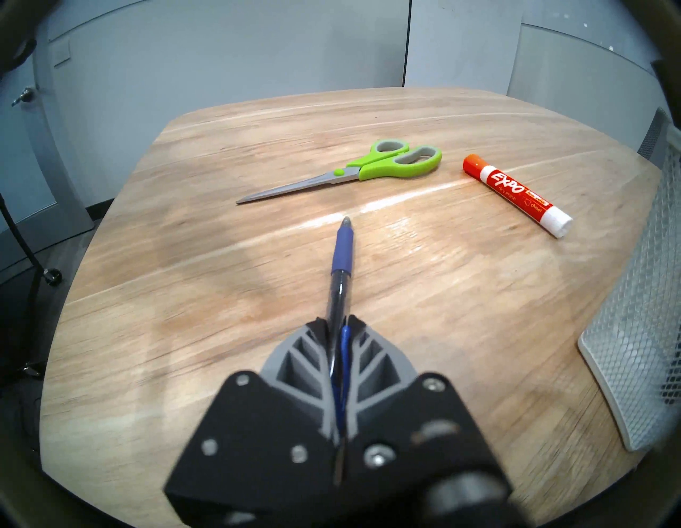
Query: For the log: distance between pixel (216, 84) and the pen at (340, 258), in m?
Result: 1.795 m.
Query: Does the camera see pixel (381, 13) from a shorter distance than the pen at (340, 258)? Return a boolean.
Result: False
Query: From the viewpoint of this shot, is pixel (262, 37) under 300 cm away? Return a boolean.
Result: True
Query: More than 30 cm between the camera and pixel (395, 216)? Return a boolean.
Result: False
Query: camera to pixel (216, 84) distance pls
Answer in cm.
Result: 141.5 cm.
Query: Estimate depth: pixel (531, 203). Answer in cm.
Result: 18.5 cm.
